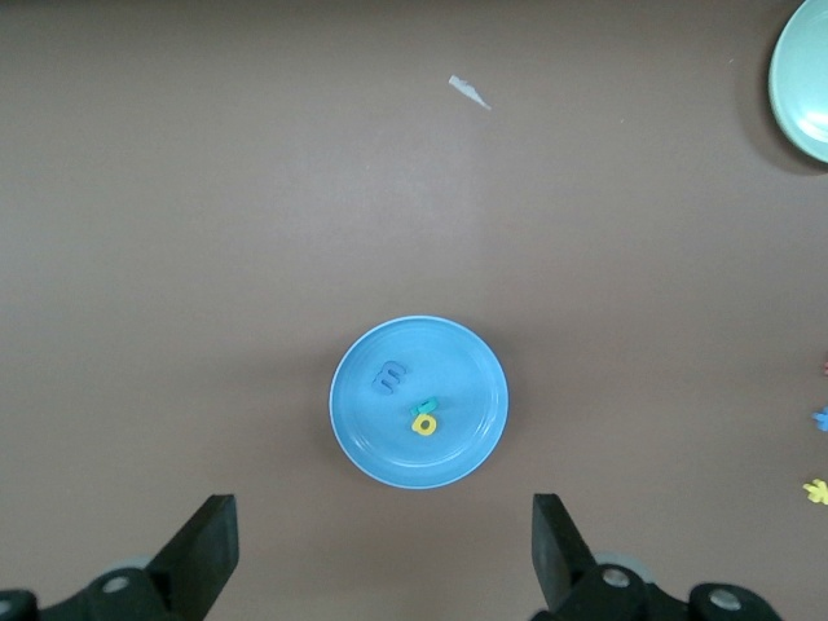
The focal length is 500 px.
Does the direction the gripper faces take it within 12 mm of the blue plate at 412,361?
No
